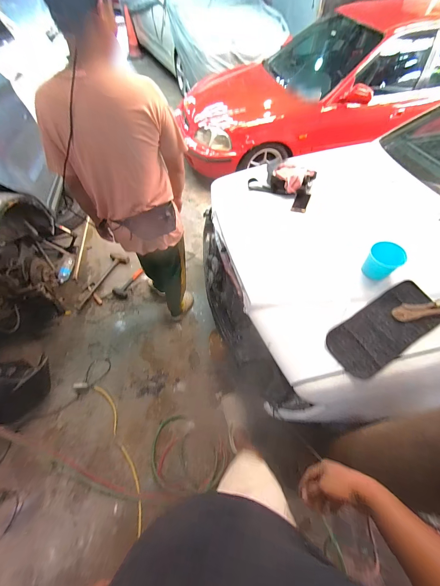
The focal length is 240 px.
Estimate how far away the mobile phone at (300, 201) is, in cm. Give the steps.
Edges: (303, 191), (296, 212)
Actual size across the view ≈ 11.8 cm
Size in the image = √((303 − 296)² + (212 − 191)²) = 22 px
Distance from the camera = focal length × actual size / size in the image = 240 × 11.8 / 22 = 128.7 cm
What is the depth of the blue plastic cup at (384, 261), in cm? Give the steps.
Edges: (363, 275), (401, 246)
Actual size across the view ≈ 18.4 cm
Size in the image = √((401 − 363)² + (275 − 246)²) = 48 px
Distance from the camera = focal length × actual size / size in the image = 240 × 18.4 / 48 = 92.0 cm
